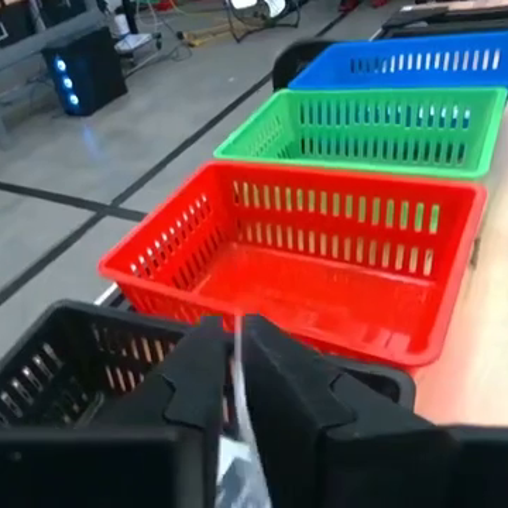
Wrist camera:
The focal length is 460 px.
Looking down the gripper's axis, the fingertips are behind the green bin seen at column 412, row 131 by 23.0 cm.
The blue bin seen at column 479, row 58 lies to the gripper's right.
To reach the green bin seen at column 412, row 131, the hand has to go right.
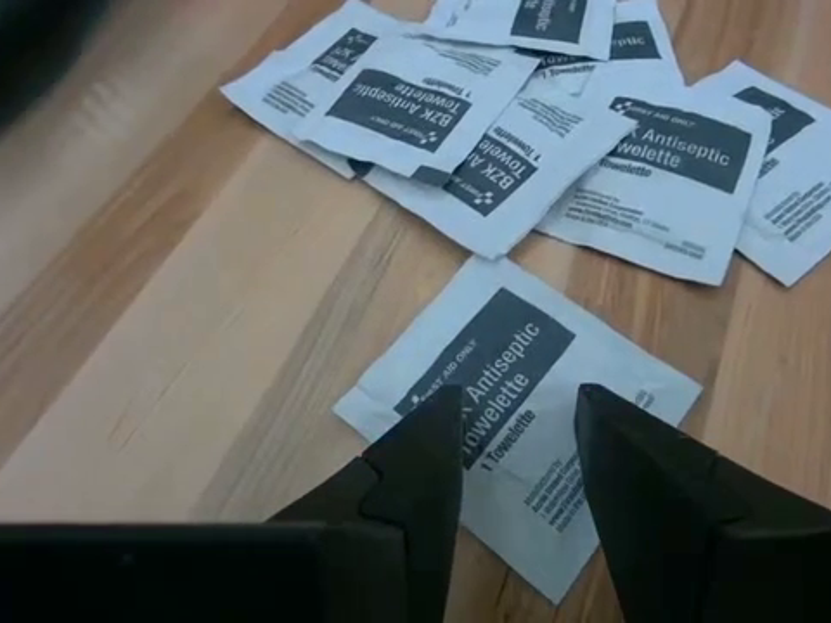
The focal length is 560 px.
Looking down the gripper's axis, the fingertips are behind the thin white packet seen at column 506, row 340 by 1.1 cm.
The white antiseptic packet seen at column 651, row 208 lies to the gripper's right.
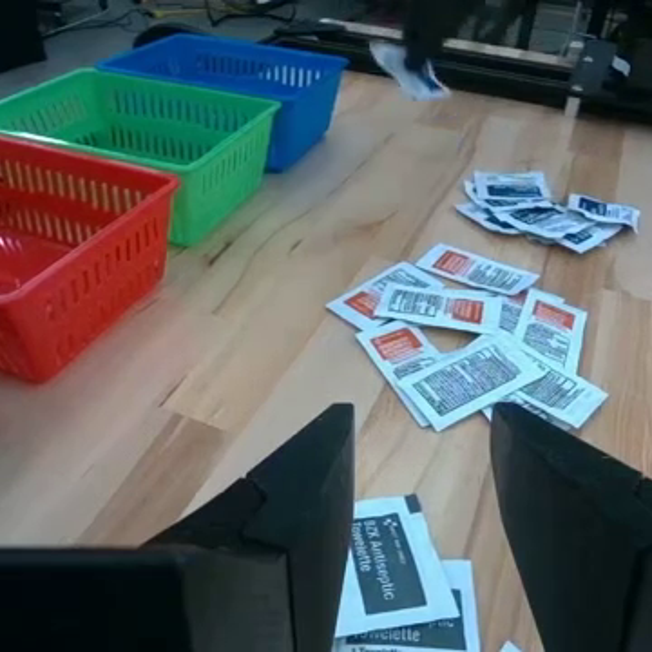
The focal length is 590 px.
Looking down the gripper's axis, the fingertips are behind the white alcohol packet seen at column 395, row 587 by 5.3 cm.
